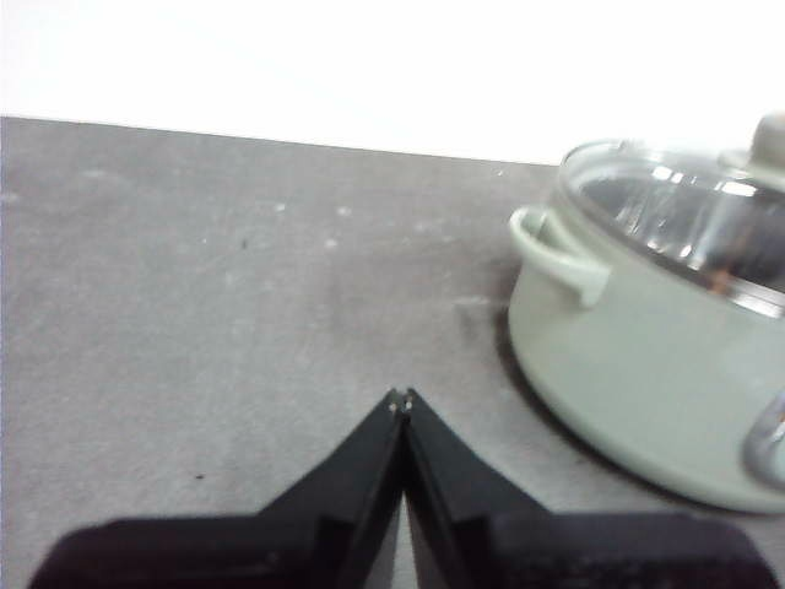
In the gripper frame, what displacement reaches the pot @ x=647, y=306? 0.122 meters to the right, 0.031 meters down and 0.143 meters forward
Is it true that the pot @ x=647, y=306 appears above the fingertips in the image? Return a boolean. true
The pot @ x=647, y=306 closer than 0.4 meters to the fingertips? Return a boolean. true
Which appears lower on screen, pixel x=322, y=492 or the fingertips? pixel x=322, y=492
